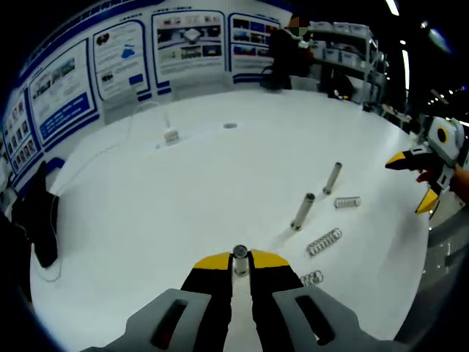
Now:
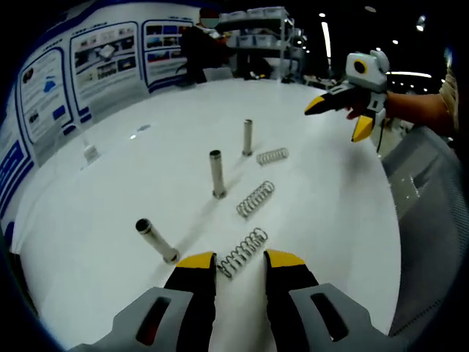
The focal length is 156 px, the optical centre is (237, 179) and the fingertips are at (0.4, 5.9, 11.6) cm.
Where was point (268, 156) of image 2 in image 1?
[344, 202]
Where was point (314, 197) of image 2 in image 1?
[367, 254]
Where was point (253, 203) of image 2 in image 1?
[321, 245]
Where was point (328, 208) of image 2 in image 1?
[373, 267]
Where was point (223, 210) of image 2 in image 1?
[296, 243]
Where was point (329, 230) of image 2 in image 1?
[366, 286]
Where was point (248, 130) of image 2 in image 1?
[336, 173]
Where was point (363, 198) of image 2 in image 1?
[402, 264]
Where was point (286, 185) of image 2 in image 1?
[350, 236]
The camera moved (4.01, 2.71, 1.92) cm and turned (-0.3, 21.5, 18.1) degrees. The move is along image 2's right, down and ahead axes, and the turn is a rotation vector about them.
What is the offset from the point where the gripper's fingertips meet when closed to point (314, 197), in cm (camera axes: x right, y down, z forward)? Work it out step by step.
Match in image 1: (367, 254)
Lens distortion: too large to triangulate
Depth ≈ 18.0 cm
Right of the camera ≈ 9.9 cm
Down from the camera ≈ 2.3 cm
Offset = (right, down, depth) - fingertips = (9.9, 2.3, 18.0) - (0.4, 5.9, 11.6) = (9.5, -3.6, 6.4) cm
Is that point where the fingertips would close? no
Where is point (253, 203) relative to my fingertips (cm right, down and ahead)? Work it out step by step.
Match in image 1: (321, 245)
Lens distortion: too large to triangulate
Depth ≈ 17.2 cm
Right of the camera = (x - centre x) × depth / focal length = (253 - 237) × 17.2 / 156 = 1.8 cm
Down from the camera = (y - centre y) × depth / focal length = (203 - 179) × 17.2 / 156 = 2.6 cm
Offset = (right, down, depth) - fingertips = (1.8, 2.6, 17.2) - (0.4, 5.9, 11.6) = (1.4, -3.3, 5.6) cm
Is that point where the fingertips would close? no
